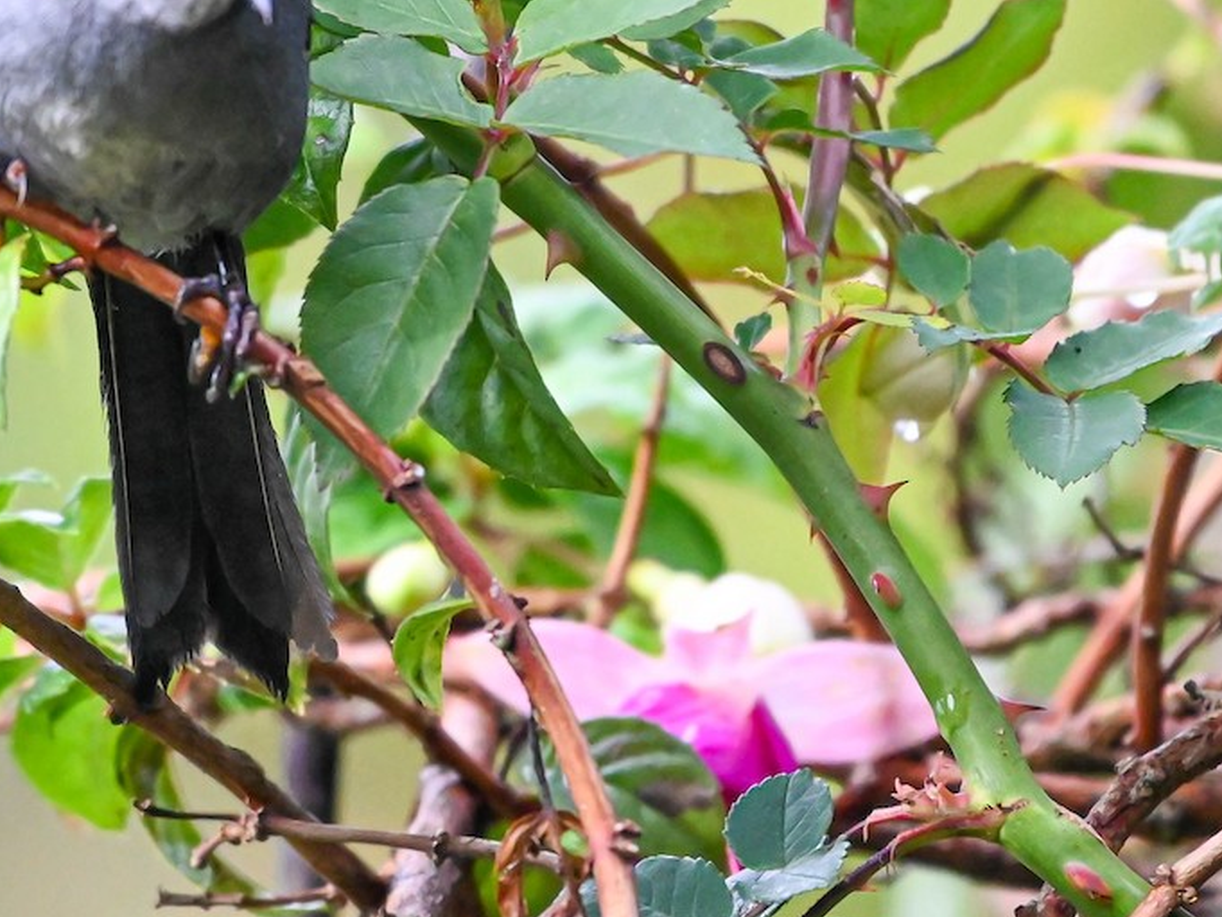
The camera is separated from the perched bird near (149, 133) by 54 centimeters.
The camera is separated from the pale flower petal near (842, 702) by 55 centimeters.
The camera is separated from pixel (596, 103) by 44 centimeters.
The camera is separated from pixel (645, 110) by 43 centimeters.
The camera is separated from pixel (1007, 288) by 48 centimeters.
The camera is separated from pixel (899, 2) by 55 centimeters.
